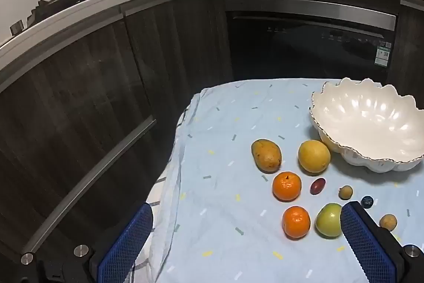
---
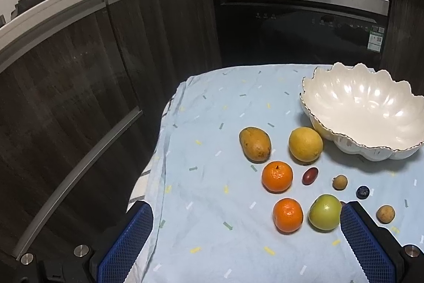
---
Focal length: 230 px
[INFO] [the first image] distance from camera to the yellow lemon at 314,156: 36.9 cm
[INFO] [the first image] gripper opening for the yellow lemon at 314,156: 6.1 cm
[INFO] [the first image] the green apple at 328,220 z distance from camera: 28.1 cm
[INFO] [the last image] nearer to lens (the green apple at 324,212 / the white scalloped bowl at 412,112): the green apple
